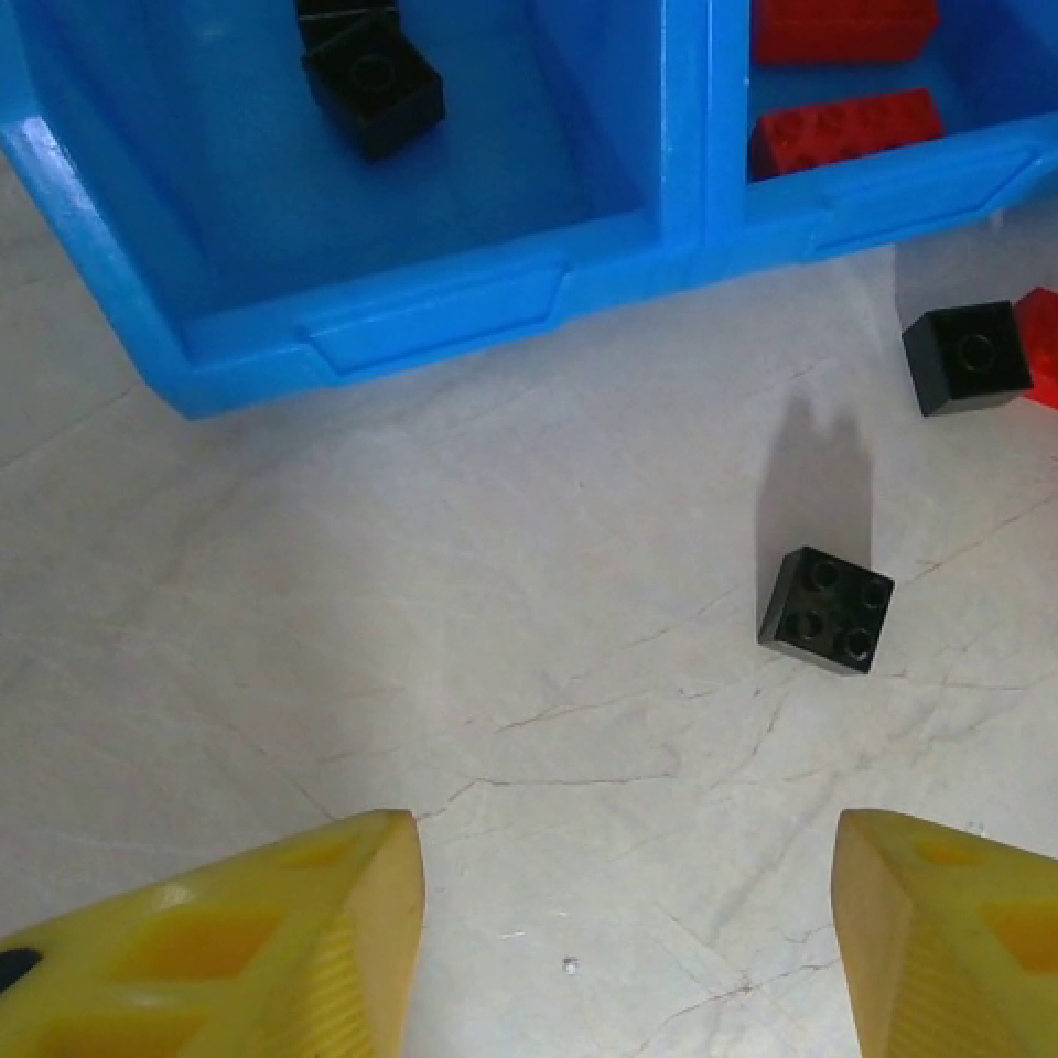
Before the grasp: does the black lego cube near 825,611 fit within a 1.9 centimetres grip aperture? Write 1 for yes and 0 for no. 0
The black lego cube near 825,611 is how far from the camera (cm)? Roughly 26.5 centimetres from the viewpoint.
